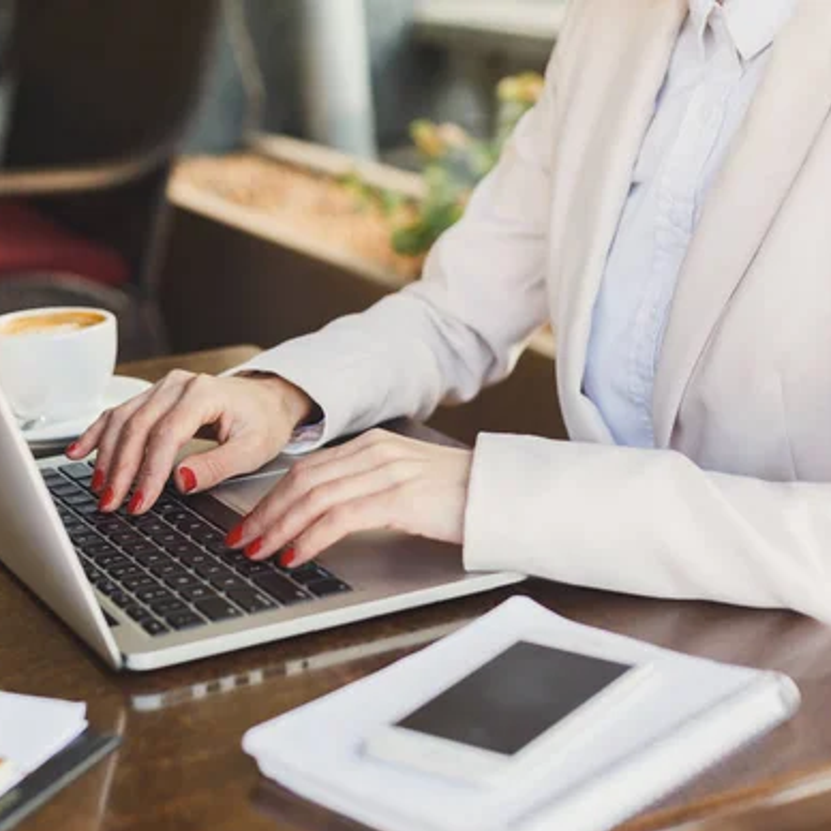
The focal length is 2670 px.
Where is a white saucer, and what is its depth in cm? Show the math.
Location: (84, 420)
Opposite edges: (26, 442), (148, 382)
Size in pixels = sqrt((148 - 26)^2 + (442 - 382)^2) = 136 px
True size: about 8.7 cm
Distance from the camera = focal length * true size / size in pixels = 2670 * 8.7 / 136 = 170.8 cm
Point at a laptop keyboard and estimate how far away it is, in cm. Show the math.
Location: (174, 562)
Opposite edges: (56, 508), (350, 590)
Size in pixels = sqrt((350 - 56)^2 + (590 - 508)^2) = 305 px
True size: about 15.8 cm
Distance from the camera = focal length * true size / size in pixels = 2670 * 15.8 / 305 = 138.3 cm
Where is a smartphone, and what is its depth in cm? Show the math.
Location: (510, 714)
Opposite edges: (369, 754), (647, 669)
Size in pixels = sqrt((647 - 369)^2 + (754 - 669)^2) = 291 px
True size: about 13.0 cm
Distance from the camera = focal length * true size / size in pixels = 2670 * 13.0 / 291 = 119.3 cm
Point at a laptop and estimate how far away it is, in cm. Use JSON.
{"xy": [54, 506], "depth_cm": 137.1}
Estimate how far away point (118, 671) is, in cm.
129.6
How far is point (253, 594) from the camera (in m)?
1.353
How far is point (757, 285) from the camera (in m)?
1.541
